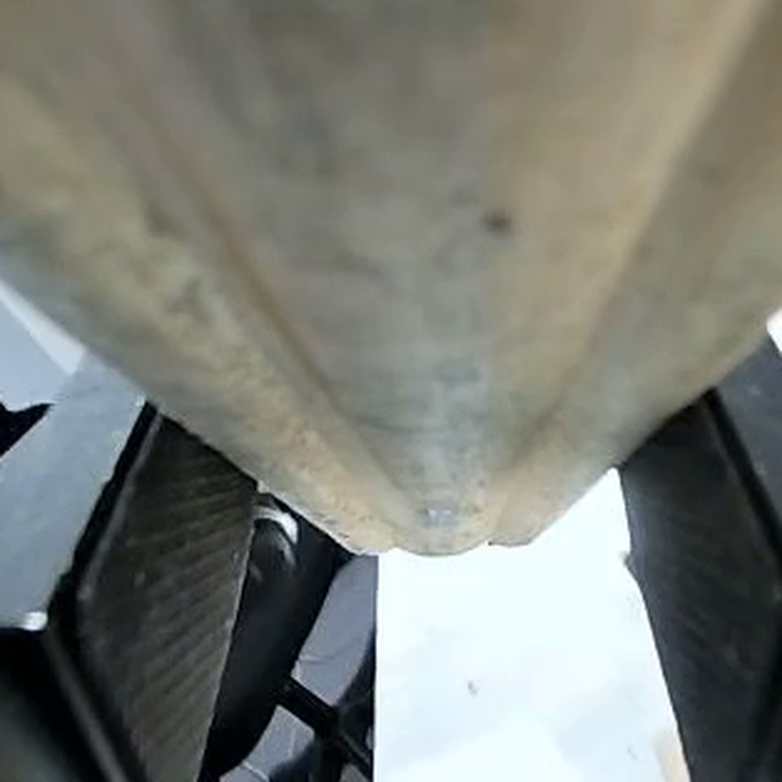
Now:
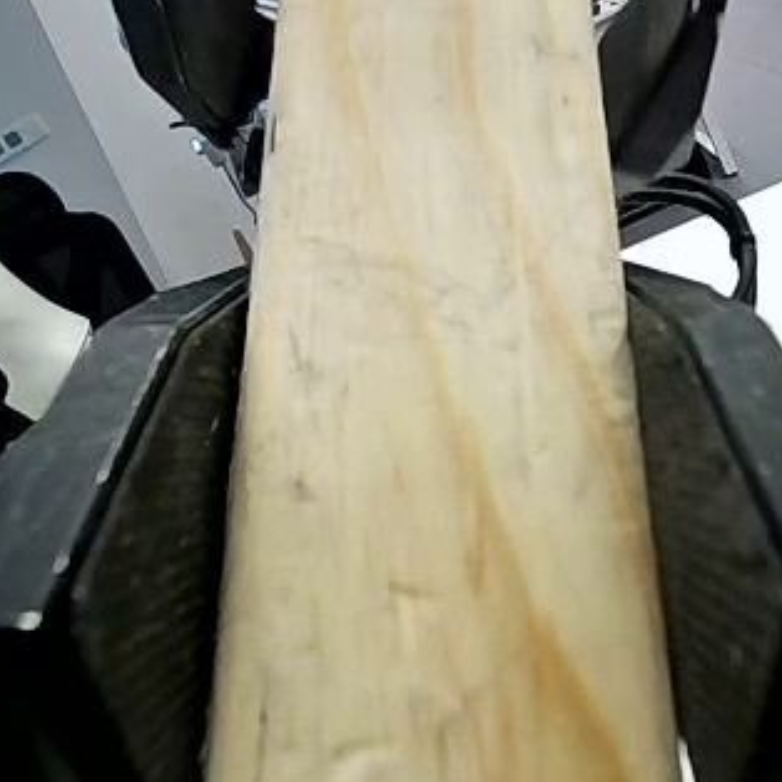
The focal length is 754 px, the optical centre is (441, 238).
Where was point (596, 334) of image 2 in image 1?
moved
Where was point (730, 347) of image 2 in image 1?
on the gripper
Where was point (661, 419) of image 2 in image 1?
on the gripper
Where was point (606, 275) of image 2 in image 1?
moved
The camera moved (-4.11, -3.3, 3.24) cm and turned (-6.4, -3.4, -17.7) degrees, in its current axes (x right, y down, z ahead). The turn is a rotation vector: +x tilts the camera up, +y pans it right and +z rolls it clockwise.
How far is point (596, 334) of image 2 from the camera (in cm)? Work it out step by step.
Match in image 1: it moved, so can't triangulate
Estimated depth ≈ 7.7 cm
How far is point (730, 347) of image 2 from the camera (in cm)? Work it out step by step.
Match in image 1: it moves with the camera, so can't triangulate
Estimated depth ≈ 6.7 cm
